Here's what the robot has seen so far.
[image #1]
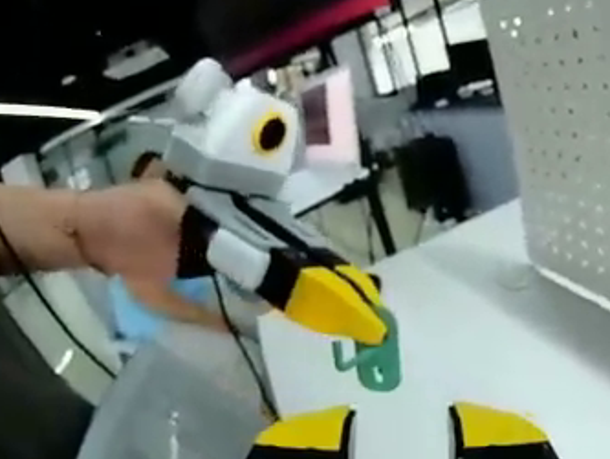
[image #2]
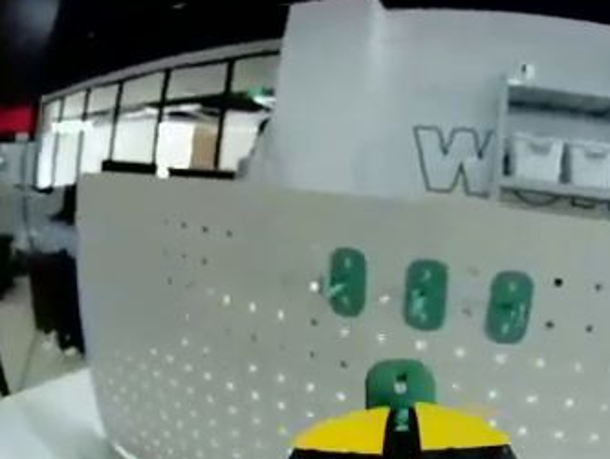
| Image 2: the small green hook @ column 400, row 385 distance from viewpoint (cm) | 12.3 |
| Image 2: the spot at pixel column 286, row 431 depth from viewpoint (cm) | 28.9 |
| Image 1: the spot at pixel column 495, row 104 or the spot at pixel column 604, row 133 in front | spot at pixel column 604, row 133 |
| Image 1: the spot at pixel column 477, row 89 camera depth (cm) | 260.9 |
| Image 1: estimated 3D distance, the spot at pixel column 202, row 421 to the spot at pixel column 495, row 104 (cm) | 242.6 |
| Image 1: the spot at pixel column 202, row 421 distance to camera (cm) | 33.9 |
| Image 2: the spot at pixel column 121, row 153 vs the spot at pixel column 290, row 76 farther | spot at pixel column 121, row 153 |
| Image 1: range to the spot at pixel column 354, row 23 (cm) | 65.7 |
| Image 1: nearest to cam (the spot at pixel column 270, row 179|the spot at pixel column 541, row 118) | spot at pixel column 270, row 179 |
